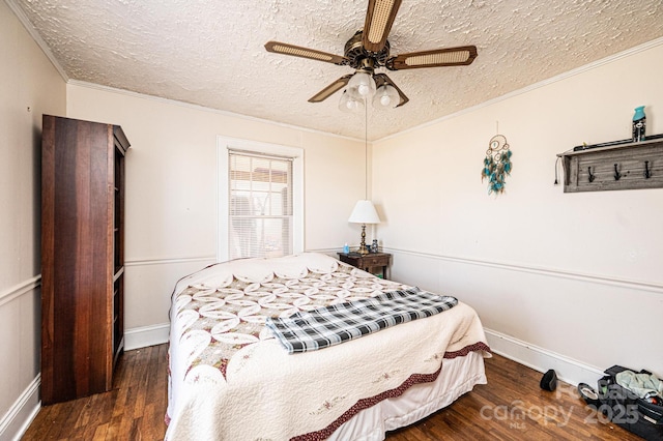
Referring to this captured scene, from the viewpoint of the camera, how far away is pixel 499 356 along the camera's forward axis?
2635 millimetres

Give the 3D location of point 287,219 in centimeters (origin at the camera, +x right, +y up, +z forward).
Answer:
(-57, 1, 361)

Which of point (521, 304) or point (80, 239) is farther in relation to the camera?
point (521, 304)

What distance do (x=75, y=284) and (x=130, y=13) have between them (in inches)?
70.1

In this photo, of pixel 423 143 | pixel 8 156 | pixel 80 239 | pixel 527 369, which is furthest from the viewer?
pixel 423 143

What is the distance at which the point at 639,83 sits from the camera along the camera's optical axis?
191 centimetres

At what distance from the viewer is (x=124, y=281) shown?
2.65m

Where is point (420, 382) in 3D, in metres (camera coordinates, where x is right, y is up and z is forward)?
(0.52, -0.95, 1.63)

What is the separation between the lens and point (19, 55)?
65.7 inches

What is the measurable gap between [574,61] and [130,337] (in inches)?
175

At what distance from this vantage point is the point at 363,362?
1.45 metres

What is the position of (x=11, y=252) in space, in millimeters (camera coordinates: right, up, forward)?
(-1859, -184, 1616)

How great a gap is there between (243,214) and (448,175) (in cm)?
241

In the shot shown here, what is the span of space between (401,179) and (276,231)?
71.4 inches

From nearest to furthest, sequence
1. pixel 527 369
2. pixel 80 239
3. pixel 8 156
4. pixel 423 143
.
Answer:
1. pixel 8 156
2. pixel 80 239
3. pixel 527 369
4. pixel 423 143

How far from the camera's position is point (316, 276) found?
113 inches

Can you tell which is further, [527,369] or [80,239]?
[527,369]

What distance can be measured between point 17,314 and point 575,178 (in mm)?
3946

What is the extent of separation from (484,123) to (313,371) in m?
2.79

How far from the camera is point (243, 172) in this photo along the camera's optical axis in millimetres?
3277

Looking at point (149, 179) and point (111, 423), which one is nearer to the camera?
point (111, 423)

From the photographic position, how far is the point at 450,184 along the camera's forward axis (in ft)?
10.3

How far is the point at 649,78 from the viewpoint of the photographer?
1865mm
